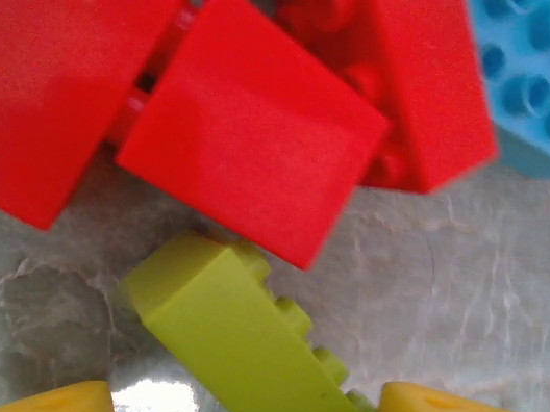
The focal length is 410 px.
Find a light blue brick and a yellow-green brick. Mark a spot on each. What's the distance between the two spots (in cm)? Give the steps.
Light blue brick: at (535, 83), depth ≈ 9.7 cm
Yellow-green brick: at (244, 343), depth ≈ 7.5 cm
Difference in the image plane ≈ 9.0 cm
Depth difference = 9.7 − 7.5 = 2.2 cm
Total distance = √(difference in the image plane² + depth difference²) = √(9.0² + 2.2²) = 9.3 cm
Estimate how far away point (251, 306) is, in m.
0.074
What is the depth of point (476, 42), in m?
0.091
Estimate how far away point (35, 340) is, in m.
0.093
